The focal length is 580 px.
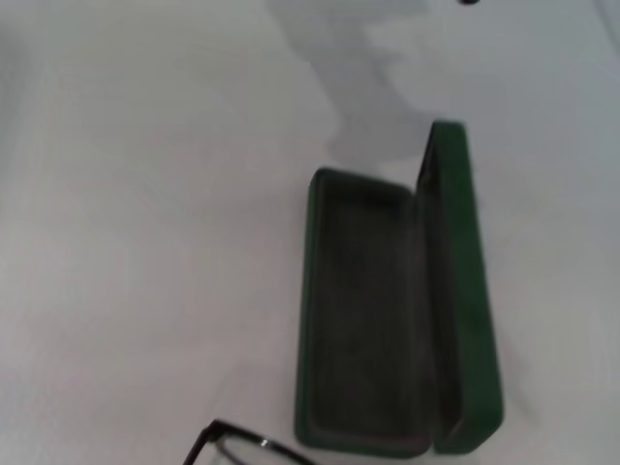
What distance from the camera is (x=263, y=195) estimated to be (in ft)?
1.129

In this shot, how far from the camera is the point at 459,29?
0.463m

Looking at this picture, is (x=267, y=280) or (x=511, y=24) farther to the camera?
(x=511, y=24)

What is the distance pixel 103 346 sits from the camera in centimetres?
28.0

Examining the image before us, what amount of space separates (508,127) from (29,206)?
1.042 feet

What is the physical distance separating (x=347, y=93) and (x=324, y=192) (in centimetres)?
8.6

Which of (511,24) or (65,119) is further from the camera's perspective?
(511,24)

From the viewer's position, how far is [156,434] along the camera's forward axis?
268mm

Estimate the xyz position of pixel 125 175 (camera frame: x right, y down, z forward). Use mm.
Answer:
(-105, -32, 324)

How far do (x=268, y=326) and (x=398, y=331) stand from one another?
7.2 cm

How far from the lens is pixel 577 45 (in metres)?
0.500

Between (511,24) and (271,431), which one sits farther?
(511,24)

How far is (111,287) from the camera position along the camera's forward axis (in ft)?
0.964

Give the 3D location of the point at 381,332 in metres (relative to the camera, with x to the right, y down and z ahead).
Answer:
(0.035, 0.054, 0.319)

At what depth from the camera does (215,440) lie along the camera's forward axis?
0.275 m

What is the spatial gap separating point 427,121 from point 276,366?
0.205m

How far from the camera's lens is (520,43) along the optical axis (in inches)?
18.81

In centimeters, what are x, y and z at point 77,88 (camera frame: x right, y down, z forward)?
(-13.7, -8.3, 33.9)

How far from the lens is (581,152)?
1.444ft

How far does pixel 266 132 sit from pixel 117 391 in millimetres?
175

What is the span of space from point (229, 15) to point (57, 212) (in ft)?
0.601
